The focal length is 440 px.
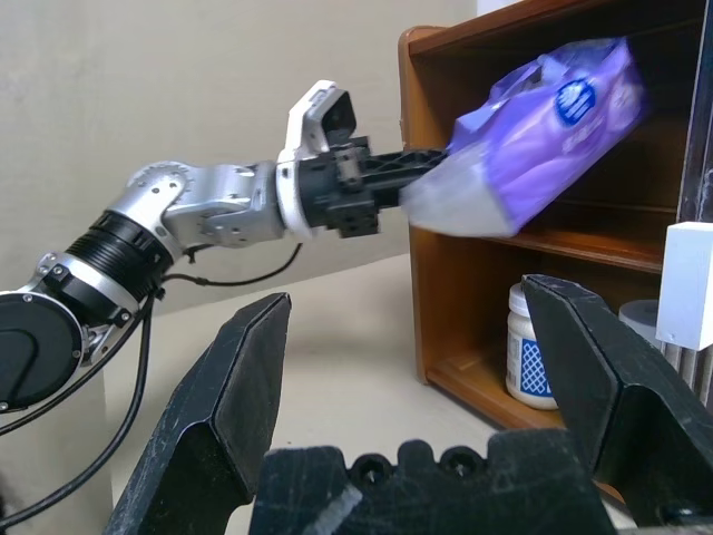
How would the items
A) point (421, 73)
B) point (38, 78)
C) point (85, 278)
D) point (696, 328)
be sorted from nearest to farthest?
point (696, 328)
point (85, 278)
point (421, 73)
point (38, 78)

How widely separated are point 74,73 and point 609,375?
3.138ft

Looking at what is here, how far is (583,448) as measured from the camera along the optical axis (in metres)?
0.077

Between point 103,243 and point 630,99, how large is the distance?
321 millimetres

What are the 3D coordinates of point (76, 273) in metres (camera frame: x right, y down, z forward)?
(-0.174, 0.003, 0.269)

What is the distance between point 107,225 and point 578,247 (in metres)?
0.305

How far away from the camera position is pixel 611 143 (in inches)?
9.43

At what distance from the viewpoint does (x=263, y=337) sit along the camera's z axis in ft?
0.297

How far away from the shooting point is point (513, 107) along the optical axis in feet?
0.767

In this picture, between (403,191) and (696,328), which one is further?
(403,191)

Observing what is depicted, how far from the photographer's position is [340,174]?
0.918ft

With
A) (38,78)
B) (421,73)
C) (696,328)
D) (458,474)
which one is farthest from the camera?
(38,78)

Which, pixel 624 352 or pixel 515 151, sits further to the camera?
pixel 515 151

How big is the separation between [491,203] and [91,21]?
2.782 feet

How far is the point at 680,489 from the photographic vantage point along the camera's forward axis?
0.061 meters

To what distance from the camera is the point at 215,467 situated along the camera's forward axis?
7.0 centimetres

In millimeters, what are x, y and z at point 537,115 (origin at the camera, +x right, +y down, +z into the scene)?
(93, -79, 224)

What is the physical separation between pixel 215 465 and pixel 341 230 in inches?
9.42

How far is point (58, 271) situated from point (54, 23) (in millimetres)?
713

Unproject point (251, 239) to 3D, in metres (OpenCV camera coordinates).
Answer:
(-0.073, -0.021, 0.308)

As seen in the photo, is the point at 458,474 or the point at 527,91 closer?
the point at 458,474

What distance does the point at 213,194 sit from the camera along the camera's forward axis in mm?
293

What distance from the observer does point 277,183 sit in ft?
0.947
